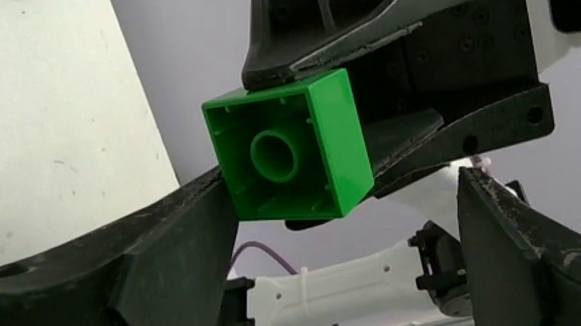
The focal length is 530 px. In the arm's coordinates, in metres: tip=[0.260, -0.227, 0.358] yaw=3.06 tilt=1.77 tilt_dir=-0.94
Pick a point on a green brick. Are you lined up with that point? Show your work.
Green brick: pixel (290, 149)
Spot straight below the gripper: (346, 176)
Error right in the picture ≈ -0.015 m
Error up in the picture ≈ -0.015 m (as if seen from straight overhead; perspective puts the point's pixel above the landing spot)
Picture right, in the arm's axes = (cos(yaw), sin(yaw)) = (cos(3.06), sin(3.06)) = (-0.997, 0.082)
Picture up, in the arm's axes = (-sin(yaw), cos(yaw)) = (-0.082, -0.997)
Move = error right · picture right + error up · picture up = -0.015 · (-0.997, 0.082) + (-0.015) · (-0.082, -0.997) = (0.016, 0.014) m
Target = tip + move = (0.260, -0.227) + (0.016, 0.014) = (0.276, -0.213) m
Distance to move = √(0.016² + 0.014²) = 0.021 m
Lined up (within 0.02 m)? 0.021 ≥ 0.02, so no
